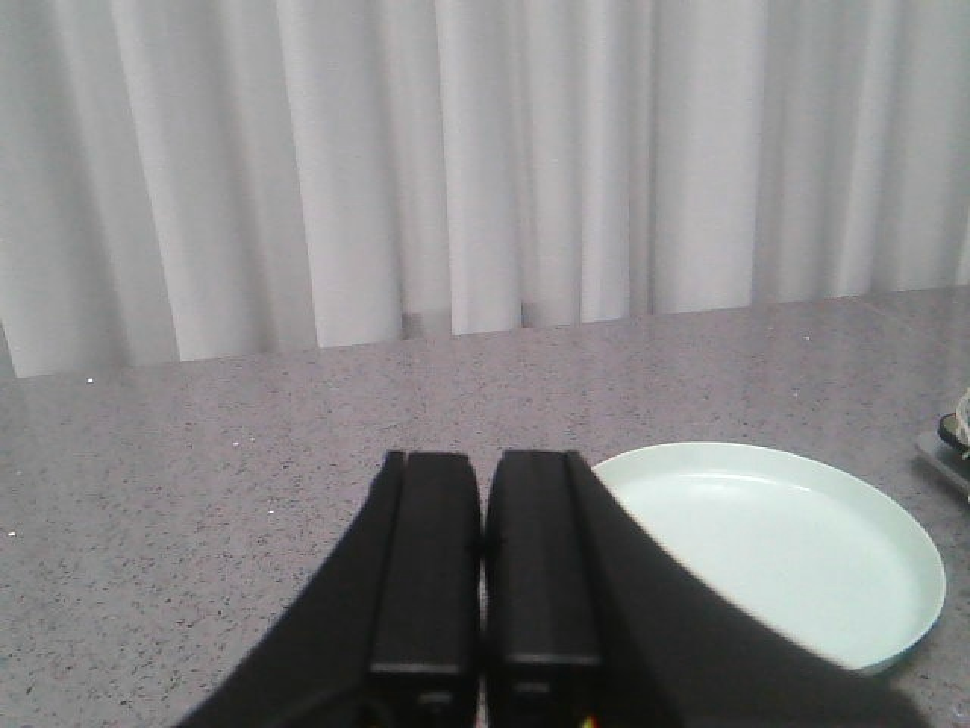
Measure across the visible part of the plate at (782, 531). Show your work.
Actual span: about 17.5 cm
Edges: (646, 448), (930, 625)
Span in pixels = sqrt((930 - 646)^2 + (625 - 448)^2) = 335 px
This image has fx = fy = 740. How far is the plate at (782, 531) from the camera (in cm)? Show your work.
Distance = focal length * actual span / span in pixels = 740 * 17.5 / 335 = 38.7 cm
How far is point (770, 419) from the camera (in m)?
0.533
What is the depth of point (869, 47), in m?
0.685
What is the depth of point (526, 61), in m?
0.683
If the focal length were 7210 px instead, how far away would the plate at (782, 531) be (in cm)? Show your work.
Distance = focal length * actual span / span in pixels = 7210 * 17.5 / 335 = 376.6 cm
